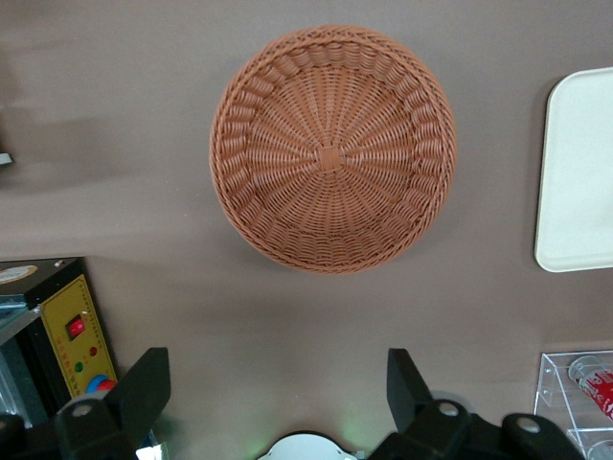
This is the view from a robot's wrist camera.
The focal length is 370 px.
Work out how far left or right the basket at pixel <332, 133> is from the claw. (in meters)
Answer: 0.044 m to the right
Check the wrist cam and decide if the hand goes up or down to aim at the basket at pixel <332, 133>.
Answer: up
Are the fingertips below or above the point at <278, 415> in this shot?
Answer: above
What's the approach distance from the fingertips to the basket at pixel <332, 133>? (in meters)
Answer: 0.334 m
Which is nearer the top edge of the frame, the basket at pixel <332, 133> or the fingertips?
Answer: the basket at pixel <332, 133>
